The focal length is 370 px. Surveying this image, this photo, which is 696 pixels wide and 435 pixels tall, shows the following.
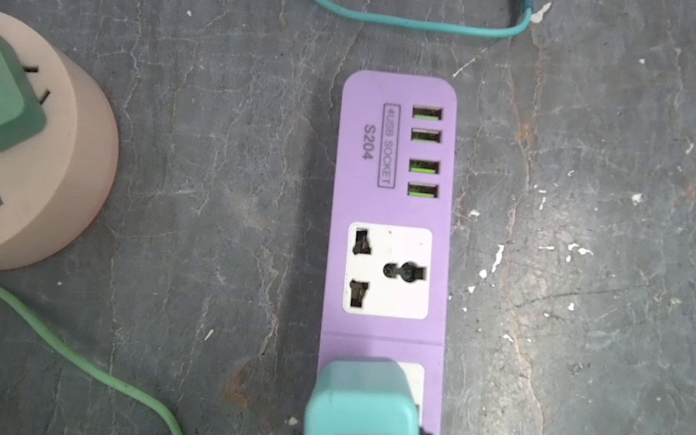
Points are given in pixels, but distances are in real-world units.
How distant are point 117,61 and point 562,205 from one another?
0.760ft

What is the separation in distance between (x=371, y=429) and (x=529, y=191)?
0.146 m

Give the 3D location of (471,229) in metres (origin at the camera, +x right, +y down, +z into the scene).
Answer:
(0.061, 0.006, 0.178)

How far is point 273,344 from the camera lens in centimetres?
16.9

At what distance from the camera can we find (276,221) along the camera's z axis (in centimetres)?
17.9

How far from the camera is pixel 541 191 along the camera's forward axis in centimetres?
18.2

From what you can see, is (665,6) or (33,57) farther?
(665,6)

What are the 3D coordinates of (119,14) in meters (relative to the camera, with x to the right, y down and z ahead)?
(-0.115, -0.095, 0.197)

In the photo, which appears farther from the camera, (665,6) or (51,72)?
(665,6)

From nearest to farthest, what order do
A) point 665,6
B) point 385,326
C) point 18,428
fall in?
point 385,326 < point 18,428 < point 665,6

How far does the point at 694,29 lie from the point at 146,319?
12.36 inches

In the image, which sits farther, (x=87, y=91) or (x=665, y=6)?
(x=665, y=6)

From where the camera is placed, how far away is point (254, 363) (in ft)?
0.548

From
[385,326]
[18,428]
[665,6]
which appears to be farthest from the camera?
[665,6]

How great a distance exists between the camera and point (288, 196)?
7.12 inches

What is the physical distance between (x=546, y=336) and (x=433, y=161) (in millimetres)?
97

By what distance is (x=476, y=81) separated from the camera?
0.630ft

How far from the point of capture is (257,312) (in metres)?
0.171

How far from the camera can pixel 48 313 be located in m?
0.171

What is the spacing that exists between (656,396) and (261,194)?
20.9 centimetres

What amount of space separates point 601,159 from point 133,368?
24.5cm

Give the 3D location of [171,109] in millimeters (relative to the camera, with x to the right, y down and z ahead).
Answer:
(-86, -49, 188)

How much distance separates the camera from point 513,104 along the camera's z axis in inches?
7.48
